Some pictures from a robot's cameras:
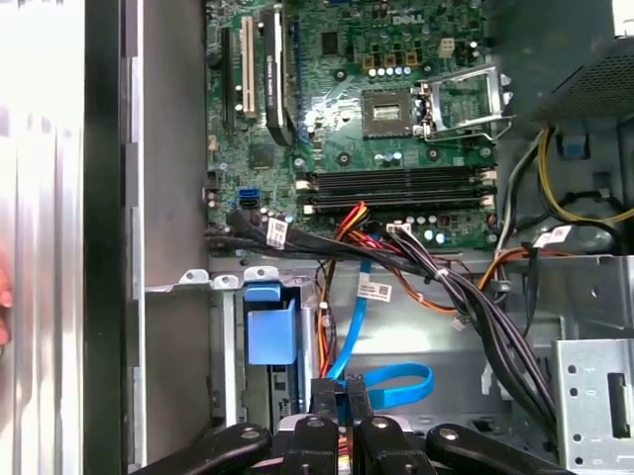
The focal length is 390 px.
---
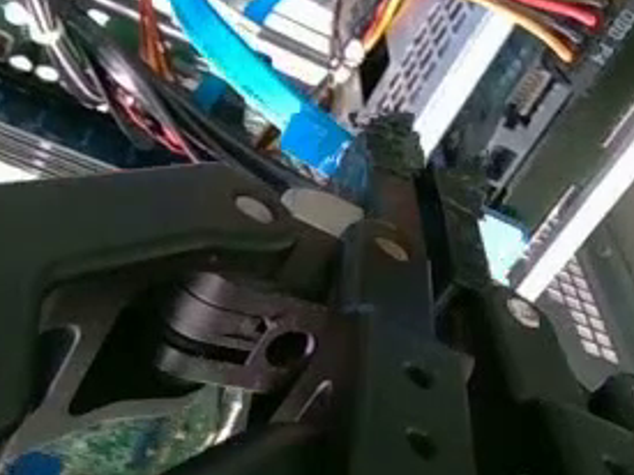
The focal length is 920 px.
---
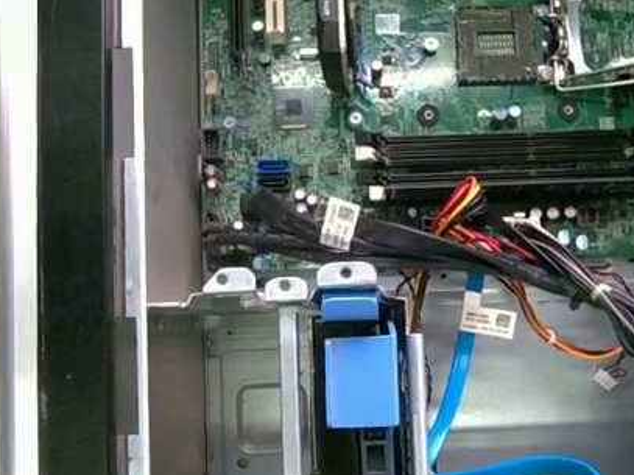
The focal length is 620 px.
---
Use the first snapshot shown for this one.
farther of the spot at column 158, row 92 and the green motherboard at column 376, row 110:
The green motherboard at column 376, row 110.
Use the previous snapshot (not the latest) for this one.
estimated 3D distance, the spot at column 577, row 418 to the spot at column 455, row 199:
5.8 centimeters.
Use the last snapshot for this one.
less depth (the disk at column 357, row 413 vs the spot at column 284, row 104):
The disk at column 357, row 413.
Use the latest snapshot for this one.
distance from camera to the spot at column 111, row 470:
16.3 centimeters.
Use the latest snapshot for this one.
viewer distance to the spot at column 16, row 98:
36.4 centimeters.
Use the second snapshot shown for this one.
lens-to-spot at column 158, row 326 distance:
10.7 centimeters.
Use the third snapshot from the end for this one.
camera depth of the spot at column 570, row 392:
17.5 centimeters.
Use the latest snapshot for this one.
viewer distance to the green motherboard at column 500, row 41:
33.0 centimeters.
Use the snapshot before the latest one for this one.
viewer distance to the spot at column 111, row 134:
32.3 centimeters.
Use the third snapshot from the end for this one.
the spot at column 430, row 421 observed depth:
33.2 centimeters.
